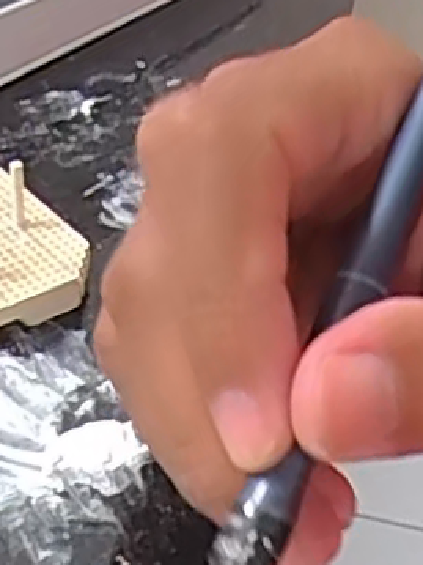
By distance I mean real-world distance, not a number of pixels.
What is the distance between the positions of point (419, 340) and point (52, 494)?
3.72 inches

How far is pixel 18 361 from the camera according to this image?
0.724ft

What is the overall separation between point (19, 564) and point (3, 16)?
7.77 inches

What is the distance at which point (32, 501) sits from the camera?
19.0 centimetres

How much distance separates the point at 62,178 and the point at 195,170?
0.163m

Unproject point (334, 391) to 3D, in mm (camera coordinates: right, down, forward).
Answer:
(16, 14, 122)

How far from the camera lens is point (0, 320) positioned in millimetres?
221

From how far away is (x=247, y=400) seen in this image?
12.5cm

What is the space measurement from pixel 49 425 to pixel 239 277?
0.097 m

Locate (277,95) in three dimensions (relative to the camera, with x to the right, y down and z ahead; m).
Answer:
(0.009, -0.025, 0.131)

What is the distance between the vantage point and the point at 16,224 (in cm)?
24.6

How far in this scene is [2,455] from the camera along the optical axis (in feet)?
0.650

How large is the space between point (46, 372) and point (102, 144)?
0.342 ft

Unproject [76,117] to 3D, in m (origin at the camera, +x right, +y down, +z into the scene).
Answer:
(-0.044, -0.053, 0.314)

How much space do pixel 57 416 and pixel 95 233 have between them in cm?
7.2

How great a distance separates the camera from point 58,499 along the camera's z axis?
19.1 centimetres

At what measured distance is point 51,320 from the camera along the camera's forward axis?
0.766 feet

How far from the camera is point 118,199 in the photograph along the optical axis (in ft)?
0.911
